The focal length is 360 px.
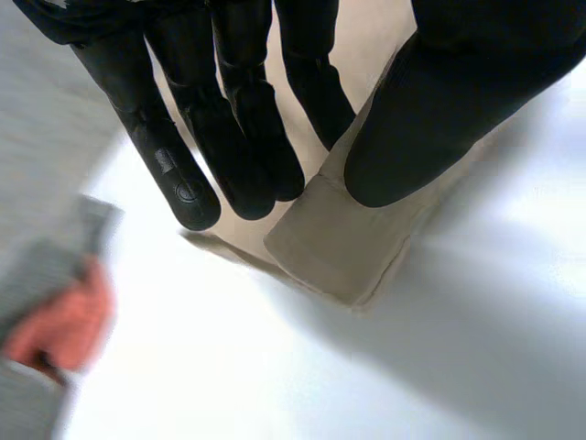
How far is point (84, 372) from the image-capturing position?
1.099 feet

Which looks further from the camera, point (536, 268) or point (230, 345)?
point (230, 345)

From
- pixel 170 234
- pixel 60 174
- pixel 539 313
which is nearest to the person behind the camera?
pixel 539 313

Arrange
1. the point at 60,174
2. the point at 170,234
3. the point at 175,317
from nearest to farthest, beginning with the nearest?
the point at 175,317
the point at 170,234
the point at 60,174

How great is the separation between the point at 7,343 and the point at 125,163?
1.070ft

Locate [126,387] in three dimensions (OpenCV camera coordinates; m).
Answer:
(-0.134, 0.132, 0.286)

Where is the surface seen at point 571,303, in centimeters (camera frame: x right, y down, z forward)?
(12.6, 3.7, 16.2)

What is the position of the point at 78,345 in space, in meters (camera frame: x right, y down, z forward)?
(-0.207, 0.117, 0.342)

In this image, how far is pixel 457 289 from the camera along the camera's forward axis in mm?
187

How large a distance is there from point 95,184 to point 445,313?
643mm

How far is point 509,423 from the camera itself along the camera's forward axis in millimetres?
153

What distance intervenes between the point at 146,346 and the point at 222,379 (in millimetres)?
99

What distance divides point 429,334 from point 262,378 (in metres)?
0.10

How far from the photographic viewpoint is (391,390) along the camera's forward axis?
179mm

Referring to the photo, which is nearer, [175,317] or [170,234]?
[175,317]

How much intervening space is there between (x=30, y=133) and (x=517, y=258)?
747 millimetres

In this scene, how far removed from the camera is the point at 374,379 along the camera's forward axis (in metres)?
0.18

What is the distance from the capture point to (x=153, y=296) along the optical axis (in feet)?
1.08

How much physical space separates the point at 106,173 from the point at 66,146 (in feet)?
0.37

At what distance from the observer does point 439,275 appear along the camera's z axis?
19.4cm

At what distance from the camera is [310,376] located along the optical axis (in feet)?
0.66

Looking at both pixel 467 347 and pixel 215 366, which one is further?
pixel 215 366

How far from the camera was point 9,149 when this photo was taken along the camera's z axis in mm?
610
